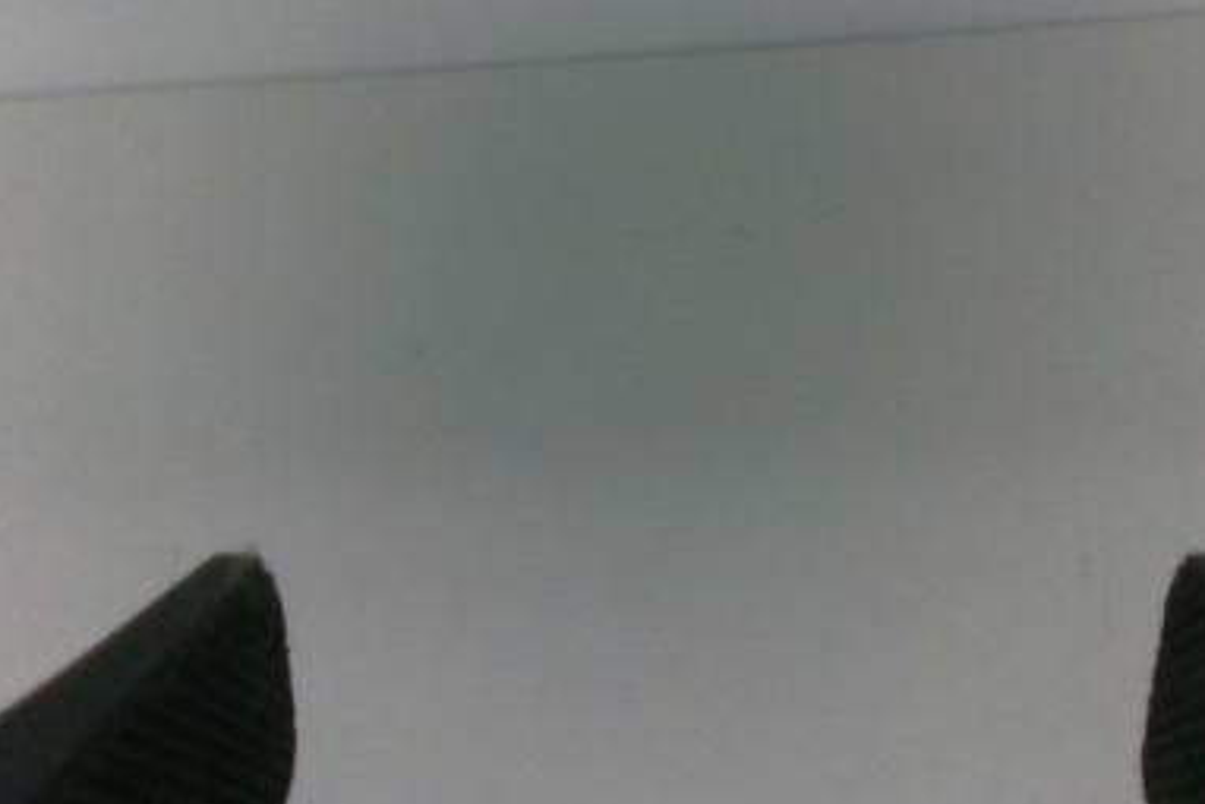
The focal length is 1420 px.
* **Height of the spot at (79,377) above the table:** 0 millimetres.
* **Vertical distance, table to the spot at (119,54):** 38 millimetres.
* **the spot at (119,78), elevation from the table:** 23 millimetres.
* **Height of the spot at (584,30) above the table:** 29 millimetres.
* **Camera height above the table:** 433 millimetres.
